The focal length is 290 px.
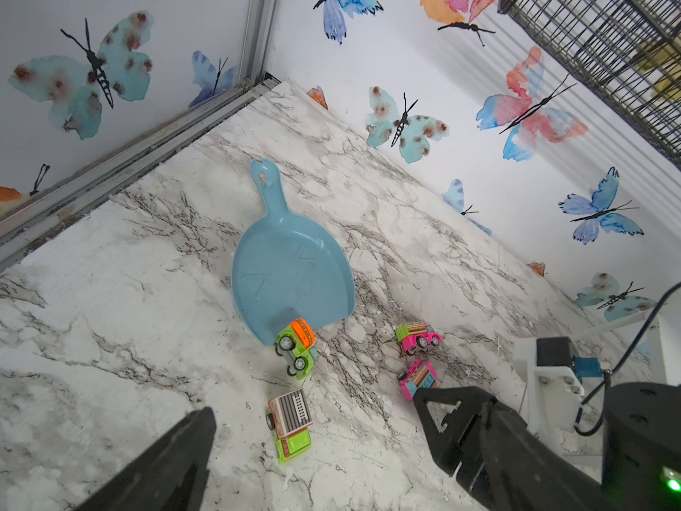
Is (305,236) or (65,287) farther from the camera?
(305,236)

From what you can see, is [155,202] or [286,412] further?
[155,202]

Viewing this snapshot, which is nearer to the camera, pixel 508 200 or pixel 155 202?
pixel 155 202

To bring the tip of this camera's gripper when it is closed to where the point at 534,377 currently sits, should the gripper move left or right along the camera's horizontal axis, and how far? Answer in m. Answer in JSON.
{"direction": "right", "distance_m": 0.166}

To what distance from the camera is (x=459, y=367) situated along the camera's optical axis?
38.3 centimetres

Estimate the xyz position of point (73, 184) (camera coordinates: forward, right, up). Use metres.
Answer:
(0.306, -0.279, 0.069)

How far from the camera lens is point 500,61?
0.406 metres

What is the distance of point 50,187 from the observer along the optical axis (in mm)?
329

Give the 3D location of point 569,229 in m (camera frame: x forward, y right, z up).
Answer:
(0.516, 0.419, 0.044)

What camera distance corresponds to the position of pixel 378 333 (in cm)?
35.5

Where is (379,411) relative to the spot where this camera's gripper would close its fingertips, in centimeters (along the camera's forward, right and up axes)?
(21.2, 4.1, -10.6)

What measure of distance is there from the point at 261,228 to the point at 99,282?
0.155 meters

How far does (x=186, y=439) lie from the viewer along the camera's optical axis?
0.079 metres

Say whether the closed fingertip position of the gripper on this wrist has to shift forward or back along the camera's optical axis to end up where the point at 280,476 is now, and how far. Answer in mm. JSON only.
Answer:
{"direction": "forward", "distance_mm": 148}

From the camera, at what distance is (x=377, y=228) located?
17.55 inches

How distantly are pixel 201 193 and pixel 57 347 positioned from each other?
0.618 feet

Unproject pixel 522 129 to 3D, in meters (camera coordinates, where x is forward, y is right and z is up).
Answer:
(0.448, 0.287, 0.185)

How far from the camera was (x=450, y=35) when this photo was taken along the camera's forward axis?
40.8 centimetres

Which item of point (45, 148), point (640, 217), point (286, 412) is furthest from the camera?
point (640, 217)

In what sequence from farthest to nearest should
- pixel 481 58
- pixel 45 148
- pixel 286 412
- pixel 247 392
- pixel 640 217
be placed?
pixel 640 217 > pixel 481 58 > pixel 45 148 > pixel 247 392 > pixel 286 412

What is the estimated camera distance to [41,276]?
242 mm

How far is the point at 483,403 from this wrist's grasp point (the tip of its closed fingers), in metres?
0.155

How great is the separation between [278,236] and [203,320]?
0.405 feet

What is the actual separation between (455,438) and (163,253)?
302 mm

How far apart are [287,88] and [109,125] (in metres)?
0.281

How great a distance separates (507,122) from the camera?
45.0cm

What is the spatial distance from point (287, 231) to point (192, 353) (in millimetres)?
164
